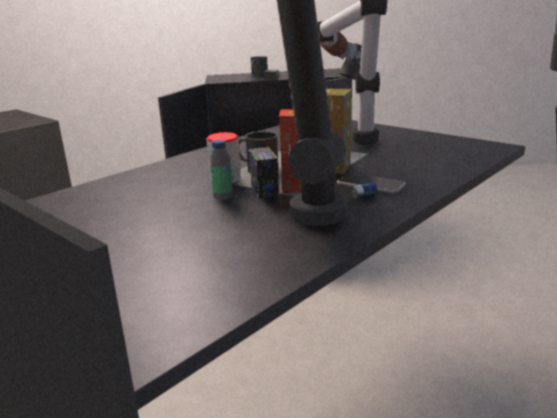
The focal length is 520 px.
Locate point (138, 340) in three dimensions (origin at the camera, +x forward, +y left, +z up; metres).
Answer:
(0.685, 0.186, -0.174)

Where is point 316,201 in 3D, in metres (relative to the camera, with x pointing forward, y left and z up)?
(0.998, -0.073, 0.015)

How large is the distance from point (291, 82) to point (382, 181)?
37.4 centimetres

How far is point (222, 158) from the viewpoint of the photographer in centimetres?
111.4

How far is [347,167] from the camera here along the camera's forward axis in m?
1.307

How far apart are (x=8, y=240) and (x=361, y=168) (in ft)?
2.856

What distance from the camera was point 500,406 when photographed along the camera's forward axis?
67.12 inches

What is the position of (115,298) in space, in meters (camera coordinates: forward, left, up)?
(0.531, 0.168, -0.092)

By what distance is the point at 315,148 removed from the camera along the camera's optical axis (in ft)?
3.092

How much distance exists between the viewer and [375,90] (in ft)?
4.810

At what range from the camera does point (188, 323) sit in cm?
71.6

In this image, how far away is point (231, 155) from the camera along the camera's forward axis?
1.205 metres

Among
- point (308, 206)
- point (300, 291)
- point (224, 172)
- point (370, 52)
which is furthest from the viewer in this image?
point (370, 52)

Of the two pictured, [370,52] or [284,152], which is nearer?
[284,152]

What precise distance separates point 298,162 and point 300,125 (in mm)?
70

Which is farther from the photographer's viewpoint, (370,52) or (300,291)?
(370,52)

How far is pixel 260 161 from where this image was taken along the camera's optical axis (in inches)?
43.70

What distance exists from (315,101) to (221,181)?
0.306 m

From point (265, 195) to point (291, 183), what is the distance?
6.6 centimetres

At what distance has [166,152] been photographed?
6.870 feet

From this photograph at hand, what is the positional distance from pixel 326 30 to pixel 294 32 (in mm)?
644

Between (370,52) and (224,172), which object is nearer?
(224,172)

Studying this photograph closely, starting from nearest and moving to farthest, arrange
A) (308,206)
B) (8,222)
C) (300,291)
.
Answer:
(8,222) < (300,291) < (308,206)
